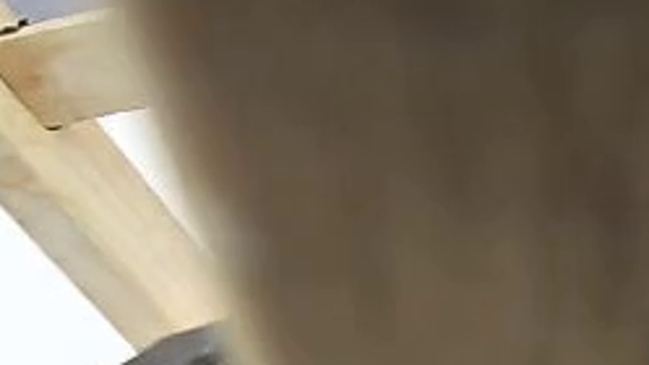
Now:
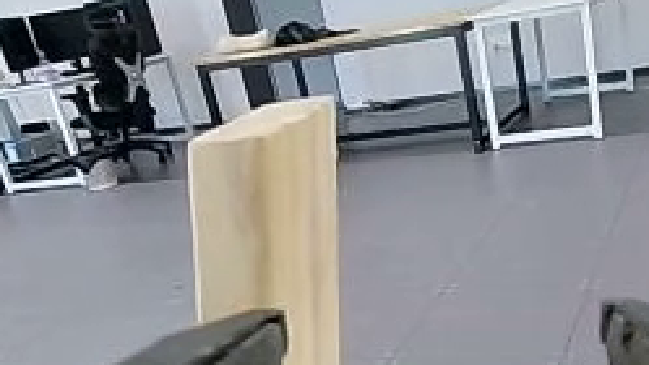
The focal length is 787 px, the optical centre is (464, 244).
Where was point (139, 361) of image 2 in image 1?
on the gripper
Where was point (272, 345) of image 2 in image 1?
on the gripper
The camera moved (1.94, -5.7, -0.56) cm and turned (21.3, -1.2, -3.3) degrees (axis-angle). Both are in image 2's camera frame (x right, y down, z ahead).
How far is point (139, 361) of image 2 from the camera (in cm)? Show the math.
Match in image 1: it moves with the camera, so can't triangulate
Depth ~ 7.9 cm
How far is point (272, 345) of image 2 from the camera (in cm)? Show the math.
Match in image 1: it moves with the camera, so can't triangulate
Depth ~ 9.4 cm
